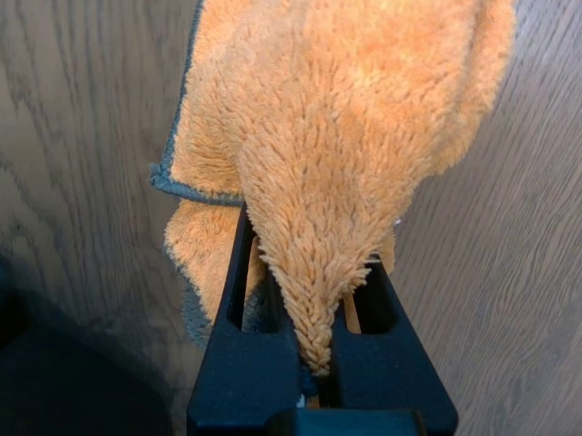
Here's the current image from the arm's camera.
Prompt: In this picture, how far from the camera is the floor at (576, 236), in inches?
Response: 17.3

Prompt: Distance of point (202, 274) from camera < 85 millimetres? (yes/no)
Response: no

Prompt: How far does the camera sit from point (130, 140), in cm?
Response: 41.0

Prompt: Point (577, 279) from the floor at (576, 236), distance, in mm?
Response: 50

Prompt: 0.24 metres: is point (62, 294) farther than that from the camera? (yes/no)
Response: yes

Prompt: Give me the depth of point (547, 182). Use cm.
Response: 41.3

